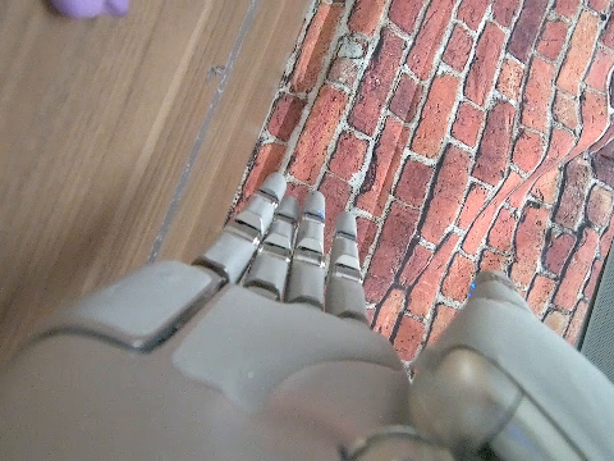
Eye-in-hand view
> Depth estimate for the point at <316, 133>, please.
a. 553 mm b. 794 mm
a
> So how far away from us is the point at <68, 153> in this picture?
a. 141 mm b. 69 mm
a
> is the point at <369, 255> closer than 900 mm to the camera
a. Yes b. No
a
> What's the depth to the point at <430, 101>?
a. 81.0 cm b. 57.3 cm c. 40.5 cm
b
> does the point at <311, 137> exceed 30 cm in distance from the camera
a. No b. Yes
b
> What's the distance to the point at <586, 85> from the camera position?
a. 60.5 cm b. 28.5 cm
a
